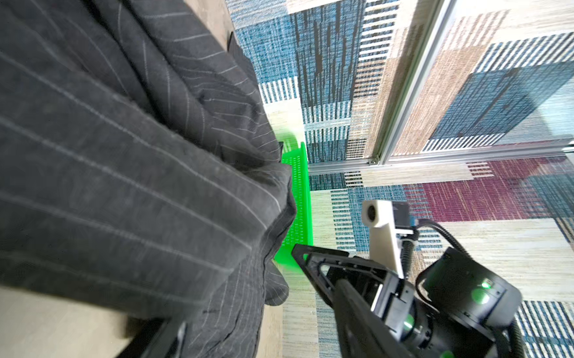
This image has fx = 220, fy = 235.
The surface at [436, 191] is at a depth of thirty-two inches.
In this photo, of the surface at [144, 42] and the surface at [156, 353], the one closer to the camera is the surface at [156, 353].
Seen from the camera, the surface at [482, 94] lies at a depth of twenty-four inches.
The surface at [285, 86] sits twenty-two inches from the camera.
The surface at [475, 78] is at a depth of twenty-two inches.
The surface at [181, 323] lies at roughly three inches from the camera.
